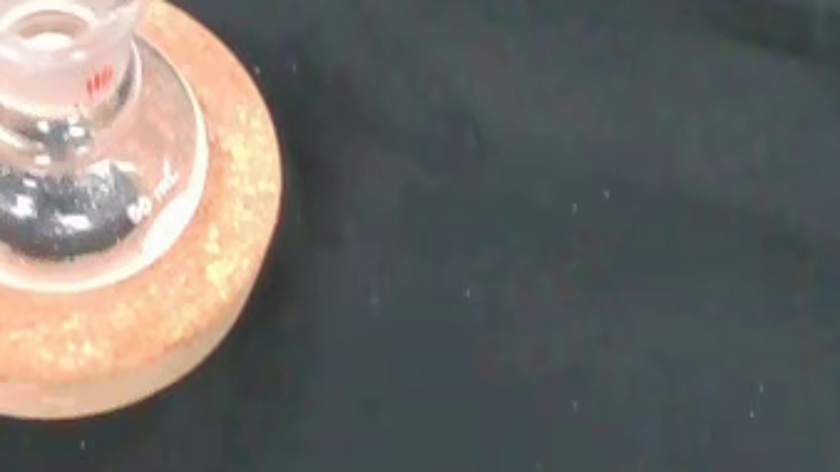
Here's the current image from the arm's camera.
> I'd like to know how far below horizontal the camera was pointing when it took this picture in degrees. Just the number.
64
